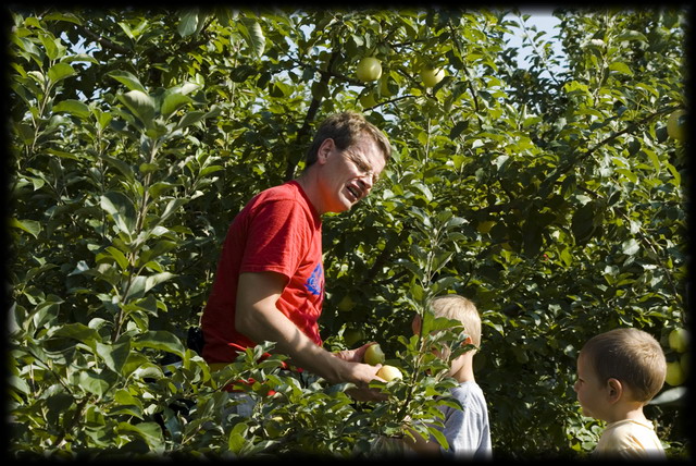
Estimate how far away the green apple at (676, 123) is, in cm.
262.9
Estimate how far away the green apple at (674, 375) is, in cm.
283.6
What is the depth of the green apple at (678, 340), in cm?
275.0
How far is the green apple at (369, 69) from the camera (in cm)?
330.5
